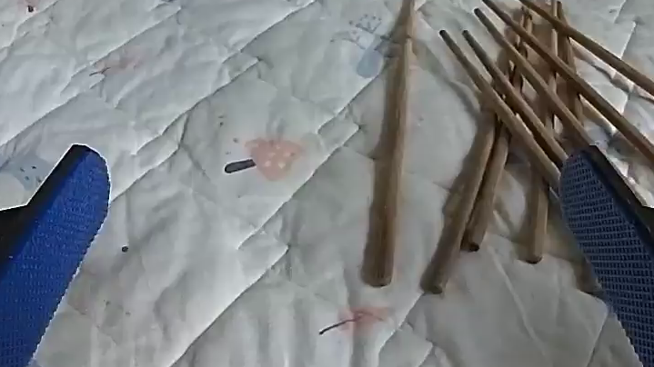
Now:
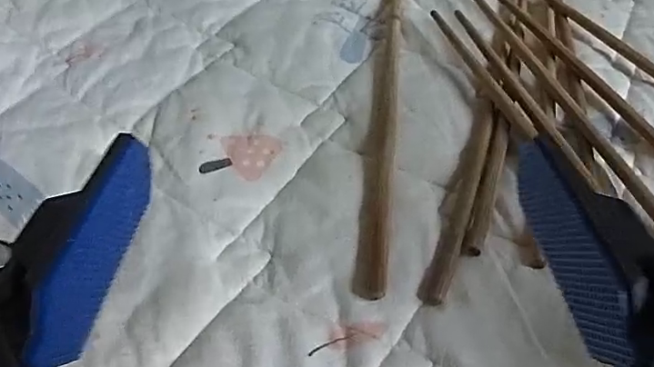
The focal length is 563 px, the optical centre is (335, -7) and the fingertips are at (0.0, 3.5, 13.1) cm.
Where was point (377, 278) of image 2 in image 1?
[384, 268]
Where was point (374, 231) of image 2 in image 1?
[382, 226]
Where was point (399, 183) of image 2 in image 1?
[407, 185]
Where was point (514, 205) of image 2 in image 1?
[513, 207]
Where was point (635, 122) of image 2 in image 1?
[631, 134]
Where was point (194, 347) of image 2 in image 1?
[216, 325]
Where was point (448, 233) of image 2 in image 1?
[450, 230]
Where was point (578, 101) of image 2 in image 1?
[576, 114]
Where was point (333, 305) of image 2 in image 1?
[343, 291]
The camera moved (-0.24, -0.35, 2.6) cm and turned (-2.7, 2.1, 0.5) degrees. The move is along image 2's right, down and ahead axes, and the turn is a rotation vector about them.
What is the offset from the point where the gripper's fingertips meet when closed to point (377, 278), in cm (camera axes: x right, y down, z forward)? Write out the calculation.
Match in image 1: (384, 268)
Lens distortion: significant, but it mostly cancels in the depth
Without the rotation = (384, 268) rotated by (2.7, -2.1, -0.5) degrees = (365, 235)
Shift in y = 235 - 278 = -43 px
Pixels from centre = 235 - (-7) = 242 px
Depth = (focal length * move down - pixels from centre * move ahead) / shift = (563 * (-0.35) - 242 * 2.6) / (-43) = (-197.05 - 629.2) / (-43) = -826.25 / (-43) = 19.2 cm
Right of the camera ~ 1.6 cm
Down from the camera ~ 10.7 cm
From the fingertips = (right, down, depth) - fingertips = (1.6, 10.7, 19.2) - (0.0, 3.5, 13.1) = (1.6, 7.2, 6.1) cm
Between the fingers? no
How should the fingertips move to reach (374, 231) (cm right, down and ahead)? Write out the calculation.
Match in image 1: (382, 226)
Lens distortion: significant, but it mostly cancels in the depth
Without the rotation = (382, 226) rotated by (2.7, -2.1, -0.5) degrees = (362, 195)
Shift in y = 195 - 231 = -36 px
Pixels from centre = 195 - (-7) = 202 px
Depth = (focal length * move down - pixels from centre * move ahead) / shift = (563 * (-0.35) - 202 * 2.6) / (-36) = (-197.05 - 525.2) / (-36) = -722.25 / (-36) = 20.1 cm
Right of the camera ~ 1.5 cm
Down from the camera ~ 9.1 cm
From the fingertips = (right, down, depth) - fingertips = (1.5, 9.1, 20.1) - (0.0, 3.5, 13.1) = (1.5, 5.6, 7.0) cm
Between the fingers? no
